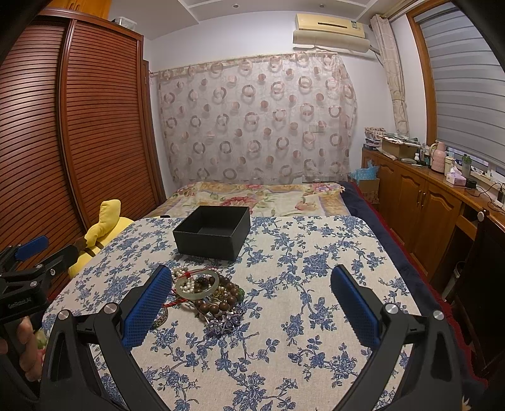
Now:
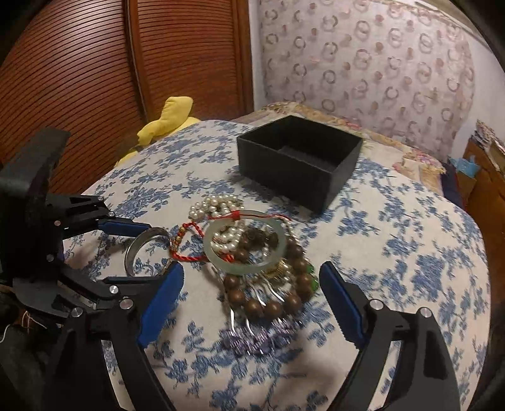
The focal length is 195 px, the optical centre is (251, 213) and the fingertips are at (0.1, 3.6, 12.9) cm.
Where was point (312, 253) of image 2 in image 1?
[235, 280]
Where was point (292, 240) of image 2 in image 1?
[222, 276]
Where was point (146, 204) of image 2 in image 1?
[126, 285]
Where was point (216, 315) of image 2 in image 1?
[198, 324]
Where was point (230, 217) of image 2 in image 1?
[185, 276]
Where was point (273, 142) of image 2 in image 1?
[193, 228]
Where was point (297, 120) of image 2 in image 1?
[205, 208]
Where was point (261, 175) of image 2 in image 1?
[193, 250]
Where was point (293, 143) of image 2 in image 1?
[206, 224]
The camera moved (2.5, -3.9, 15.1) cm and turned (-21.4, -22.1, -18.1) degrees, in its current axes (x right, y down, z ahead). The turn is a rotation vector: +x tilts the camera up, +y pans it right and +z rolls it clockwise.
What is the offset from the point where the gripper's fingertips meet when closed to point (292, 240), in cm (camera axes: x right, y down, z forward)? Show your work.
Match in image 1: (222, 276)
Lens distortion: too large to triangulate
Depth ≈ 16.7 cm
Right of the camera = (x - centre x) · depth / focal length = (292 - 251) · 16.7 / 195 = 3.5 cm
Down from the camera = (y - centre y) · depth / focal length = (240 - 213) · 16.7 / 195 = 2.3 cm
From the fingertips = (right, down, depth) - fingertips = (3.5, 2.3, 16.7) - (0.1, 3.6, 12.9) = (3.4, -1.3, 3.8) cm
Between the fingers? no
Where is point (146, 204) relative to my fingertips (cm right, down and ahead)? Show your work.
Match in image 1: (126, 285)
Lens distortion: too large to triangulate
Depth ≈ 24.0 cm
Right of the camera ≈ -14.4 cm
Down from the camera ≈ -1.3 cm
From the fingertips = (right, down, depth) - fingertips = (-14.4, -1.3, 24.0) - (0.1, 3.6, 12.9) = (-14.5, -4.9, 11.1) cm
Between the fingers? no
